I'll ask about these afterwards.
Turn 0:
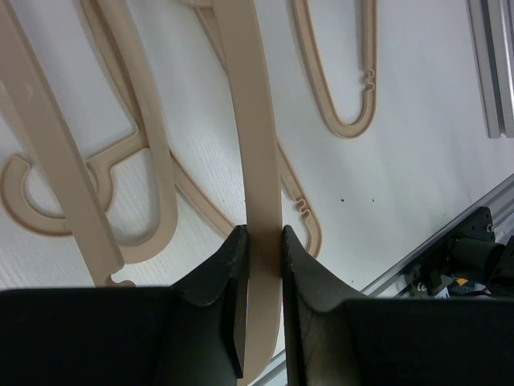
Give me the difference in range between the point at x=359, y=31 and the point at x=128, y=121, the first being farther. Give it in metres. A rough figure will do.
approx. 0.10 m
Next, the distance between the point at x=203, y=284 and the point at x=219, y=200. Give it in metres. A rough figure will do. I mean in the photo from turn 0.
approx. 0.23 m
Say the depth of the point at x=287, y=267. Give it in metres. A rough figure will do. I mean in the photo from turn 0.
approx. 0.10 m
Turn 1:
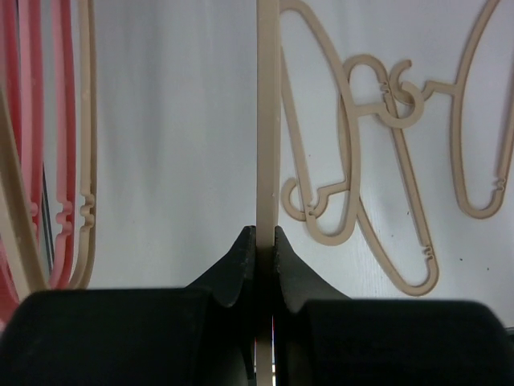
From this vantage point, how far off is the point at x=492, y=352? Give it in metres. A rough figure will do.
approx. 0.03 m
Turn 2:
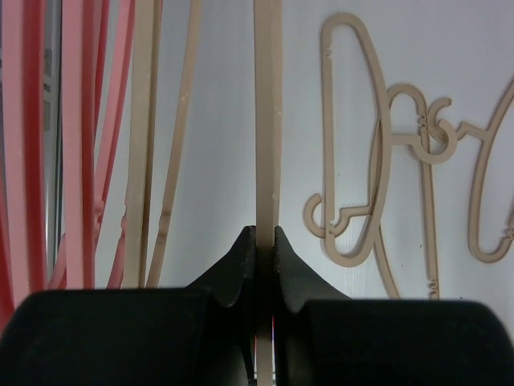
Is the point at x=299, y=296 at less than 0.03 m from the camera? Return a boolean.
false
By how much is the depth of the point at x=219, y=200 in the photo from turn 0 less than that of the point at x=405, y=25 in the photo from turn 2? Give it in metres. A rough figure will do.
0.23 m
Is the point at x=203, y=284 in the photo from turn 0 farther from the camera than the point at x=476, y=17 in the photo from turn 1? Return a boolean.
false
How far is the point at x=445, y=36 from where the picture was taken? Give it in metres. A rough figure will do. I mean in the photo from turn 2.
approx. 0.54 m
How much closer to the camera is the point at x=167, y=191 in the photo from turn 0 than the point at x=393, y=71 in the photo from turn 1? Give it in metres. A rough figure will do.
0.26 m
